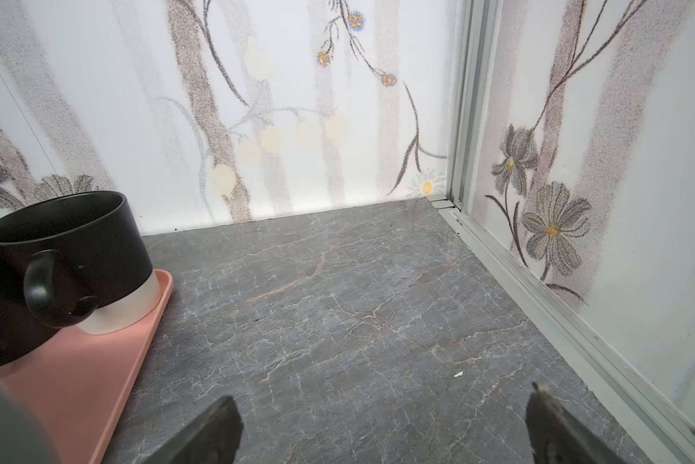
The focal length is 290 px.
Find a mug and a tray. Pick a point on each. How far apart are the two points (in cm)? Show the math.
Mug: at (69, 241), depth ≈ 22.1 cm
Tray: at (72, 380), depth ≈ 23.2 cm
Gap across the image ≈ 10.5 cm
Depth gap = 23.2 − 22.1 = 1.1 cm
Straight-line distance = √(gap across the image² + depth gap²) = √(10.5² + 1.1²) = 10.6 cm
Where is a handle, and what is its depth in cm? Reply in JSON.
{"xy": [38, 281], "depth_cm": 20.2}
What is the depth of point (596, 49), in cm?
27.4
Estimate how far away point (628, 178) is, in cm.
26.3
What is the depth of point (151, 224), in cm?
45.7
